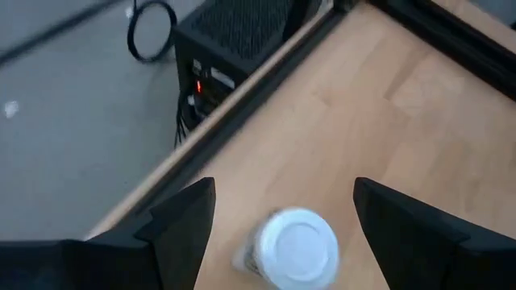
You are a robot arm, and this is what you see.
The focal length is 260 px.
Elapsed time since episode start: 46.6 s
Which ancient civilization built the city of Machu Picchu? The Inca
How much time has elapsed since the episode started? 46.6 seconds have elapsed since the episode started.
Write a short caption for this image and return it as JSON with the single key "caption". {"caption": "A white round-topped object between two black gripper fingers above a wooden surface"}
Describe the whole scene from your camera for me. Your two black gripper fingers reach in from the bottom of a blurry view, with a white, round-topped object between them on a light wooden surface. Black rails run along parts of the surface. Beyond its edge, a black boxy device with cables and a small orange-red light sits over a grey floor.
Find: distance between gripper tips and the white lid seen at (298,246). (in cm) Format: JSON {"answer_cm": 4.6}
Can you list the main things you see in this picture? White round-topped object, wooden surface, black gripper fingers, black boxy device, cables
